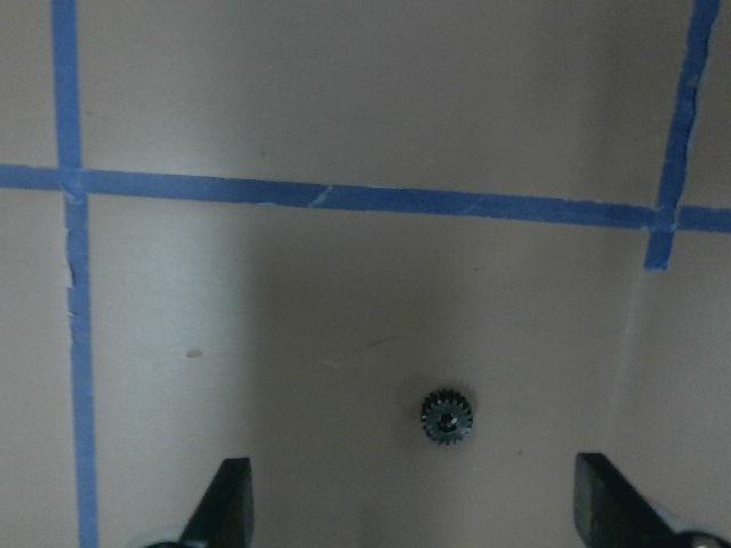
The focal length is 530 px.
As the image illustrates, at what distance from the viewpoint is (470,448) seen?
23.7 cm

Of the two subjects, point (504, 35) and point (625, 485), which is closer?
point (625, 485)

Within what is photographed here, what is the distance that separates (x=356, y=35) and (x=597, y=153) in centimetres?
10.4

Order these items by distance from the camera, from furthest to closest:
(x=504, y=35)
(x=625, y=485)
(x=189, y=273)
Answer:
(x=189, y=273)
(x=504, y=35)
(x=625, y=485)

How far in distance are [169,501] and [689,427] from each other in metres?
0.24

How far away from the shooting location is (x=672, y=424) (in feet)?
0.76

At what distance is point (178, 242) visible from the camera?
0.727 ft

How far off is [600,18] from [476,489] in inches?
7.93

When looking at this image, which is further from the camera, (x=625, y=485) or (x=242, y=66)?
(x=242, y=66)

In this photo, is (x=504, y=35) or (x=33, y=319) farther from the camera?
(x=33, y=319)

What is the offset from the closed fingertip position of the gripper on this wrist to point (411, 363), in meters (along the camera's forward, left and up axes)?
(0.069, -0.006, 0.020)

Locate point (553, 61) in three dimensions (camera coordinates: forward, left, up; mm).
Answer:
(201, -70, 82)

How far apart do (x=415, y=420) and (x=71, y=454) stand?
0.16 m

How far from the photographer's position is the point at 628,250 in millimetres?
215

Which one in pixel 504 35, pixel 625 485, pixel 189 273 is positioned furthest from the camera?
pixel 189 273

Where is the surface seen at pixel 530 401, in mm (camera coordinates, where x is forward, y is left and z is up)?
(231, -71, -55)

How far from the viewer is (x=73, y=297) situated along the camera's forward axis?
229 millimetres

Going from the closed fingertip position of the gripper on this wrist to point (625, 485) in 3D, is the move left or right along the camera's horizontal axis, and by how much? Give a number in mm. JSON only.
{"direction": "right", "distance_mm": 48}

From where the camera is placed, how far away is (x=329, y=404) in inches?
9.25

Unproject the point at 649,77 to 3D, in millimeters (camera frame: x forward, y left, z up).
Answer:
(201, -107, 76)

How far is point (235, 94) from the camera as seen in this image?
208 mm

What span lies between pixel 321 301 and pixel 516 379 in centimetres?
9.1

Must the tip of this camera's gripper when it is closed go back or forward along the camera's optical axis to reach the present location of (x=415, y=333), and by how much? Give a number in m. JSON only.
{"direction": "forward", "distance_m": 0.066}

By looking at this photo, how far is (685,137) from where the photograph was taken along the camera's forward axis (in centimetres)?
20.5

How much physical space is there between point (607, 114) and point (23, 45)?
229 millimetres

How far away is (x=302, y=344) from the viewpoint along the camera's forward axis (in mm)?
229

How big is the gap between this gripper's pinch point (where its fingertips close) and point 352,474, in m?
0.09
